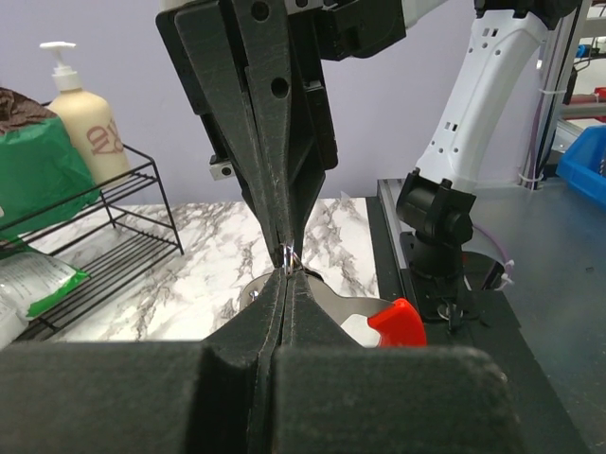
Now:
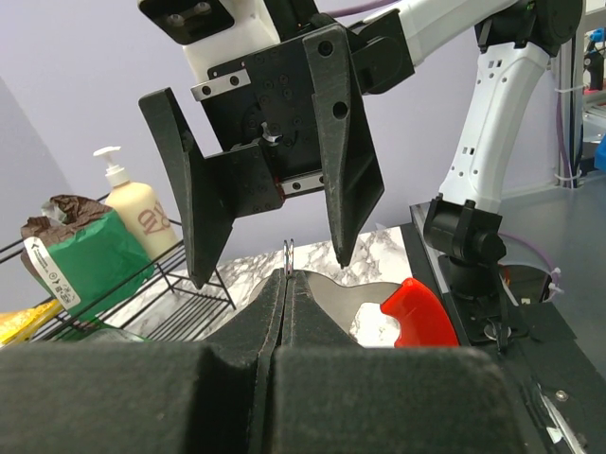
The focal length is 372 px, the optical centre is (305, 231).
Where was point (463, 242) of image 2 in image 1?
[436, 220]
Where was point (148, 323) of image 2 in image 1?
[81, 256]
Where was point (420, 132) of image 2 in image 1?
[404, 106]
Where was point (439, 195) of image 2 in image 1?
[416, 170]
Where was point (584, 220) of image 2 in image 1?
[539, 221]
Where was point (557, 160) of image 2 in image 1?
[524, 160]
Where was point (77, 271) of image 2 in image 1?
[3, 179]
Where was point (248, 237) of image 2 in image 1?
[206, 183]
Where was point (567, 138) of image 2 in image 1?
[539, 140]
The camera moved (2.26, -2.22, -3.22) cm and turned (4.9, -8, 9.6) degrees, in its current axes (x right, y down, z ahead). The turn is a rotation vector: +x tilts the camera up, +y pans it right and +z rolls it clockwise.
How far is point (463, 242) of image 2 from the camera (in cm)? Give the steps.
Same point in image 1: (436, 220)
Lens distortion: small
Without the rotation = (436, 220) rotated by (-4.9, 8, -9.6) degrees = (496, 224)
Shift in x = 496 - 463 = 33 px
Pixels from centre = 496 - 305 = 191 px
Depth = (focal length * move right - pixels from centre * move ahead) / shift = (372 * 2.26 - 191 * (-3.22)) / 33 = (840.72 - (-615.02)) / 33 = 1455.74 / 33 = 44.1 cm
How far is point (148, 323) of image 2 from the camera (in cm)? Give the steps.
Same point in image 1: (81, 256)
Lens distortion: small
Without the rotation = (81, 256) rotated by (-4.9, 8, -9.6) degrees = (153, 316)
Shift in y = 316 - 323 = -7 px, too small to triangulate
Estimated depth ~ 71.0 cm
